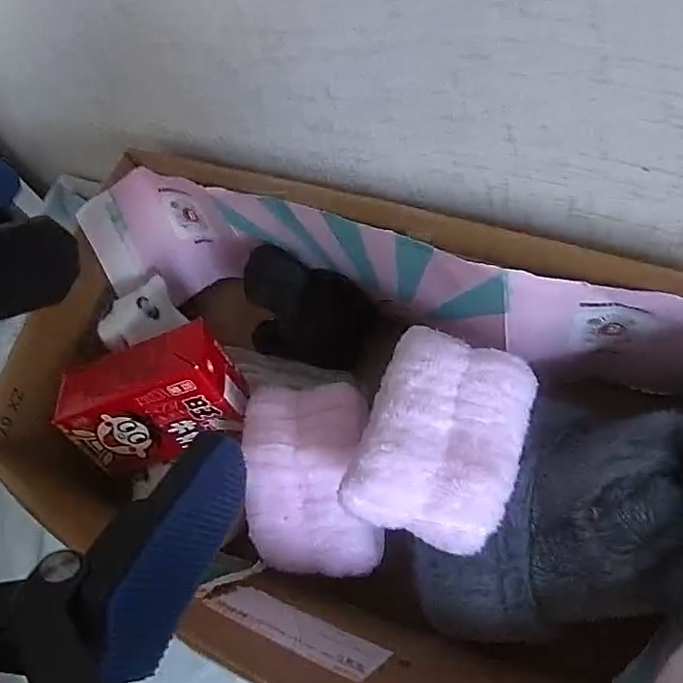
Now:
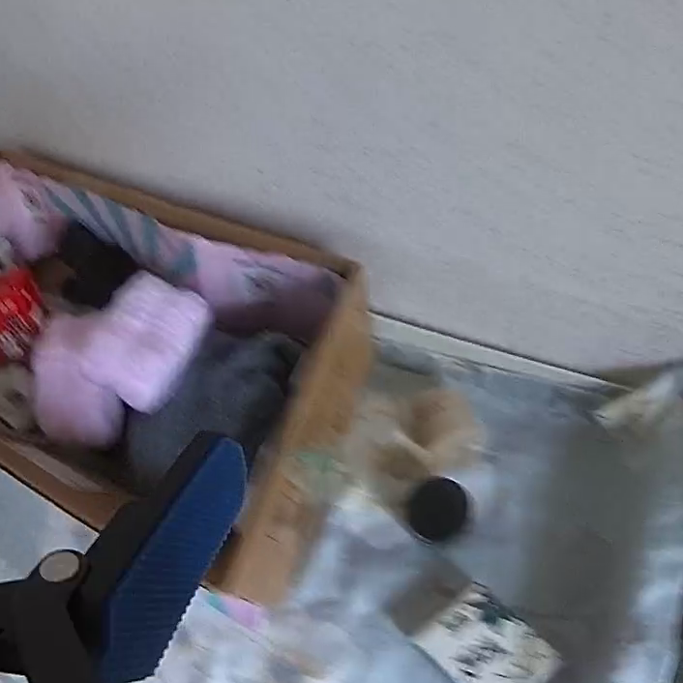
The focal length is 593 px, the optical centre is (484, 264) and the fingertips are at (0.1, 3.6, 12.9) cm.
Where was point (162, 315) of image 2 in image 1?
[472, 401]
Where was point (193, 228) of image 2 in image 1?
[505, 259]
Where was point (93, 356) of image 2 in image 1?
[376, 491]
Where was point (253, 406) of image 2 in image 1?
[655, 532]
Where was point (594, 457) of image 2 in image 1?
out of view
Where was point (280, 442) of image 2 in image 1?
out of view
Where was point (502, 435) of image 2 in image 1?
out of view
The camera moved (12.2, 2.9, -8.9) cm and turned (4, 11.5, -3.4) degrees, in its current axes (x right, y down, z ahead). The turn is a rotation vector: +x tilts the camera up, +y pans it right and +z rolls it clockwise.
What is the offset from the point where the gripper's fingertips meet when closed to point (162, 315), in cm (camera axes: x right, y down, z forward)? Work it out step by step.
Same point in image 1: (472, 401)
Lens distortion: too large to triangulate
Estimated depth ~ 27.1 cm
Right of the camera ~ -16.6 cm
Down from the camera ~ 2.6 cm
From the fingertips = (right, down, depth) - fingertips = (-16.6, 2.6, 27.1) - (0.1, 3.6, 12.9) = (-16.7, -1.0, 14.2) cm
Between the fingers? no
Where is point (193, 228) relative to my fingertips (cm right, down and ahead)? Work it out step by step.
Same point in image 1: (505, 259)
Lens distortion: too large to triangulate
Estimated depth ~ 29.8 cm
Right of the camera ~ -16.1 cm
Down from the camera ~ -2.0 cm
From the fingertips = (right, down, depth) - fingertips = (-16.1, -2.0, 29.8) - (0.1, 3.6, 12.9) = (-16.2, -5.6, 16.9) cm
Between the fingers? no
